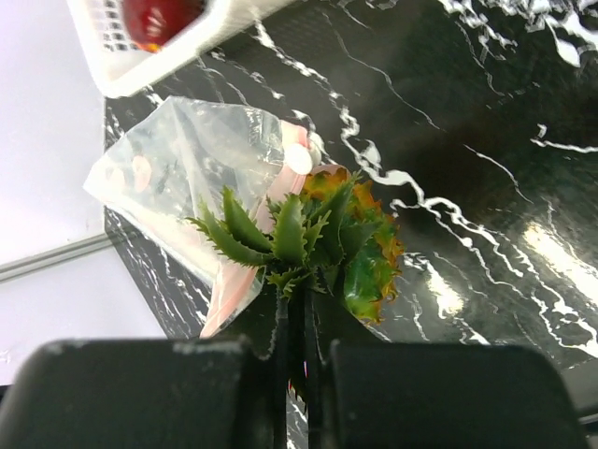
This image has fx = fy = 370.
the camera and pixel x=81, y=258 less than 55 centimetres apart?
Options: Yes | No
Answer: No
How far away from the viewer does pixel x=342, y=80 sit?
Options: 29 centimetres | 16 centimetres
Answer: 29 centimetres
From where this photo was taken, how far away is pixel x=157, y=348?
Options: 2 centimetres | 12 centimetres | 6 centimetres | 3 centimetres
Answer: 3 centimetres
